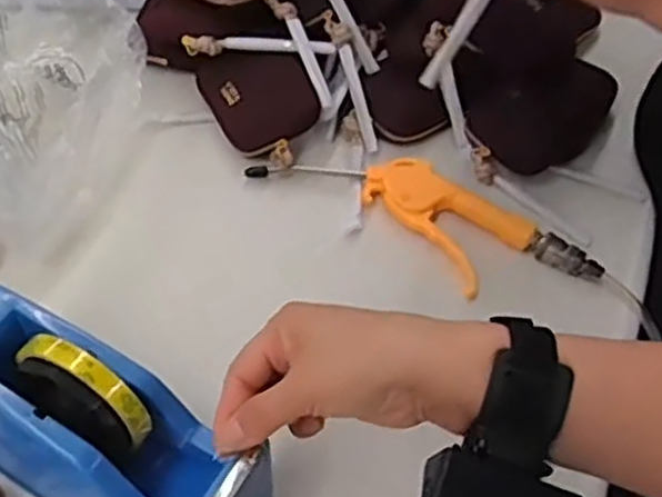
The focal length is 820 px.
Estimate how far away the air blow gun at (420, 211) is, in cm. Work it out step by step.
Edge pixels: (245, 171), (603, 272)
True size ~ 29.3 cm
Size in pixels = sqrt((603 - 245)**2 + (272 - 171)**2) = 372 px
Depth = focal length * true size / size in pixels = 820 * 29.3 / 372 = 64.6 cm
